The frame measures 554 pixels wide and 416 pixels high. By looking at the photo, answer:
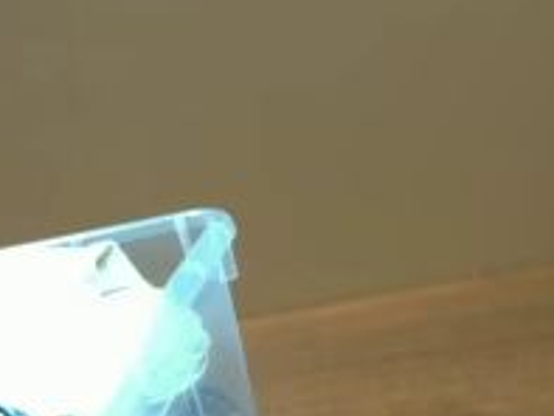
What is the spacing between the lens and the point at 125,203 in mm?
631

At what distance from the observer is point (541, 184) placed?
1.925 ft

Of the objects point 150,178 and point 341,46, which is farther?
point 150,178

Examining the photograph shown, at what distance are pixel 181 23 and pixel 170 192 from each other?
11.2 cm

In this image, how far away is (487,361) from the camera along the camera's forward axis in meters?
0.499

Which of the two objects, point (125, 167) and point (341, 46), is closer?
point (341, 46)

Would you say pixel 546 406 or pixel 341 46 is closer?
pixel 546 406

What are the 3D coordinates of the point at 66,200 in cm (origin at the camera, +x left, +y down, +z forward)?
(13.9, -0.3, 63.5)

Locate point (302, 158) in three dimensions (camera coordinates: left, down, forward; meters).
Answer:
(-0.018, -0.031, 0.601)

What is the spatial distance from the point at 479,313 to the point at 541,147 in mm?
115

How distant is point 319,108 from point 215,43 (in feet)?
0.244

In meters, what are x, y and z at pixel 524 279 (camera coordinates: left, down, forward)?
(-0.163, 0.047, 0.584)

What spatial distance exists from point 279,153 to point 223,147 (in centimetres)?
3.7

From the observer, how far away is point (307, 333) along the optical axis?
601mm

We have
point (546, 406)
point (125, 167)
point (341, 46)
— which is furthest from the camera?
point (125, 167)

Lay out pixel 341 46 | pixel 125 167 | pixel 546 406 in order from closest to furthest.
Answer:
pixel 546 406
pixel 341 46
pixel 125 167

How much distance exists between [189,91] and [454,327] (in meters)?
0.221

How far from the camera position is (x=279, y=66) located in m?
0.580

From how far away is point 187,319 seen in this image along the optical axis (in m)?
0.378

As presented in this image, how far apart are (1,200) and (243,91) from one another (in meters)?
0.186

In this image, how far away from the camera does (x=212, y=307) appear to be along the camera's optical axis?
1.322ft

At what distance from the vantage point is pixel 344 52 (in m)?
0.570

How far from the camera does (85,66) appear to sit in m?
0.595
